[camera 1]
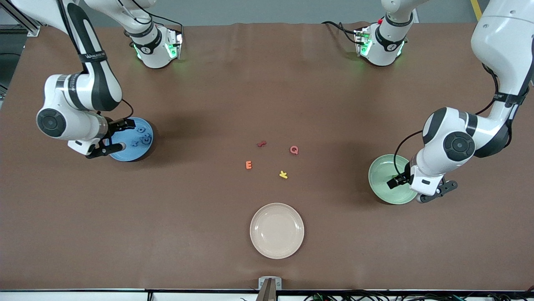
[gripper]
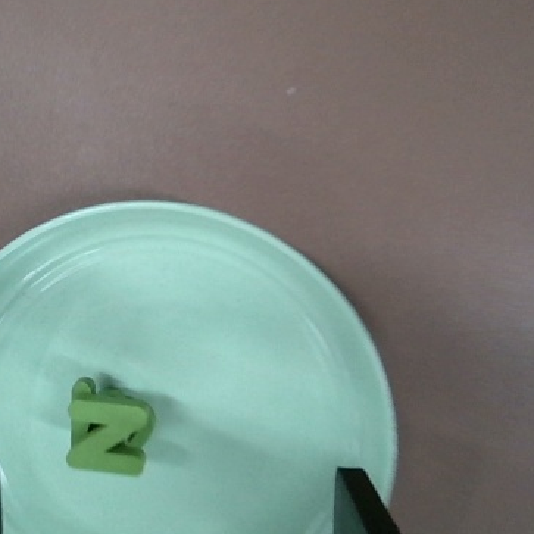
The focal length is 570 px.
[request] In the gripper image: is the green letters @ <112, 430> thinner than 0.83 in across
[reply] Nope.
